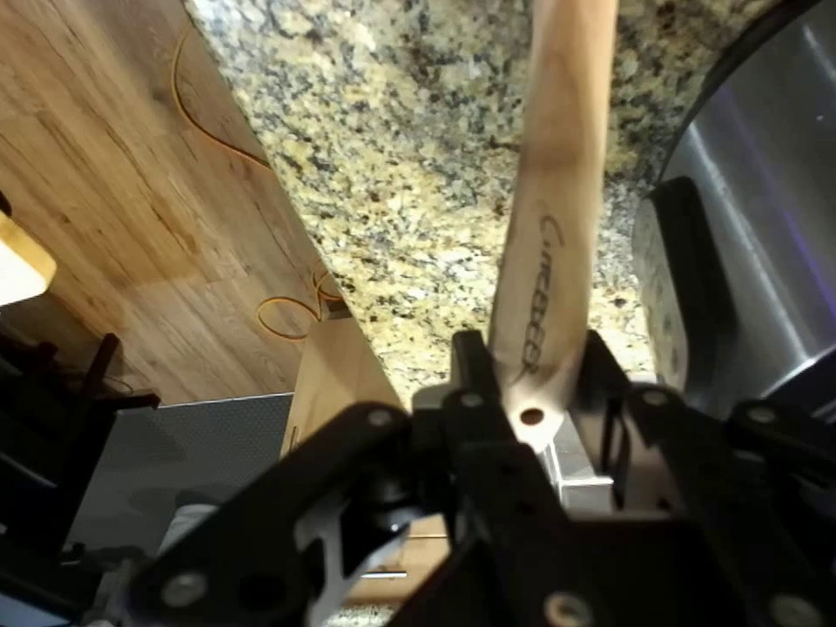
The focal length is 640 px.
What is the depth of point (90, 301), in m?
1.927
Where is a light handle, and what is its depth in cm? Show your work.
Pixel: (556, 192)
Edge pixels: (511, 216), (598, 228)
Size in pixels = √((598 − 511)² + (228 − 216)²) = 88 px
True size ≈ 2.0 cm
Distance from the camera = focal length × true size / size in pixels = 640 × 2.0 / 88 = 14.5 cm
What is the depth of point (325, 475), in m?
0.103
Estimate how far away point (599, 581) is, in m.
0.082
